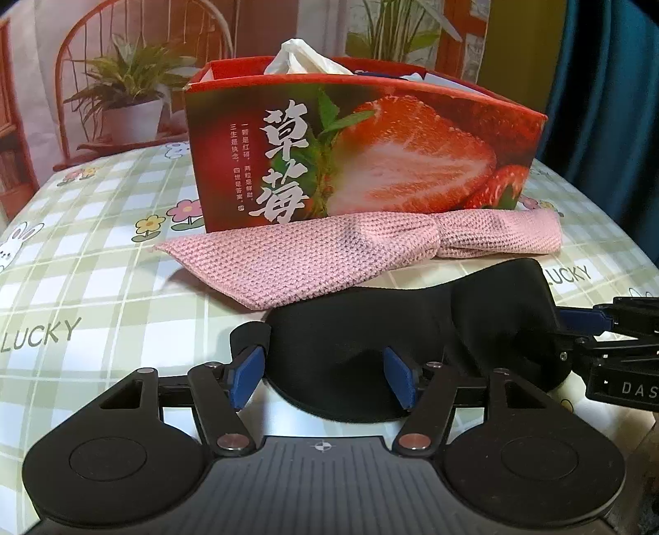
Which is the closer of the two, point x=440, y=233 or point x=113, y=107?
Point x=440, y=233
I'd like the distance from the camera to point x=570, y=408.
5.2 in
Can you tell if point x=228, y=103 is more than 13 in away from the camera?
No
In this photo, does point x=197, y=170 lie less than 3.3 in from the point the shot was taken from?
No
